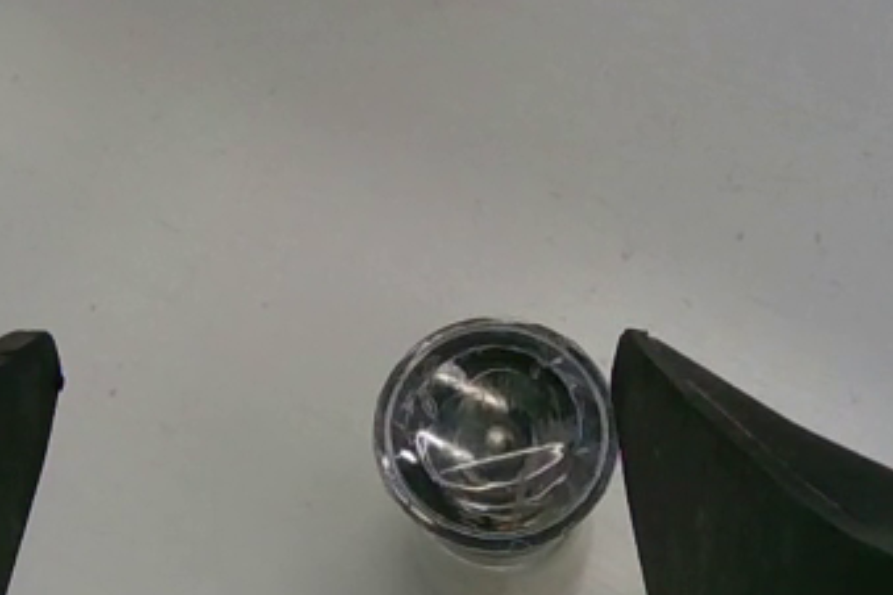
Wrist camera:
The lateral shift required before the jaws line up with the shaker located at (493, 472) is 4 cm to the right.
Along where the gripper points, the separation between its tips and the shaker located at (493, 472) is 4 cm.
